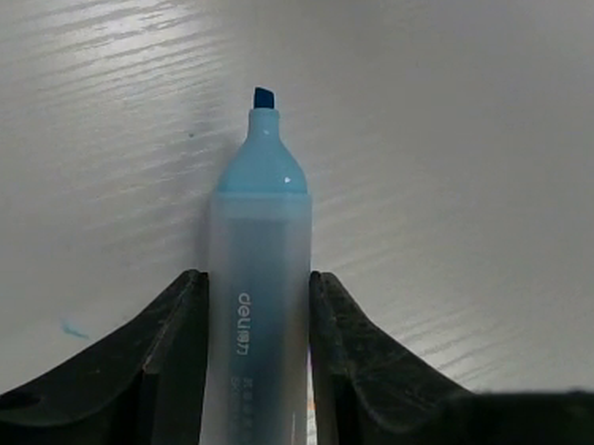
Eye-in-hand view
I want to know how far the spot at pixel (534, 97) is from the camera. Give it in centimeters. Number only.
20.0
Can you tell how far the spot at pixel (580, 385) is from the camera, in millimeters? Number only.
202
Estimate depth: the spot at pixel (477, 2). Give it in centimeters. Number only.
19.5
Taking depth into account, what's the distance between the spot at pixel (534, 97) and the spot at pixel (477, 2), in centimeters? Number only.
3.5
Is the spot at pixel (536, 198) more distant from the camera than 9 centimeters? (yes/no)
Yes
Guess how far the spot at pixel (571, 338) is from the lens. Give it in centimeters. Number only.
20.1
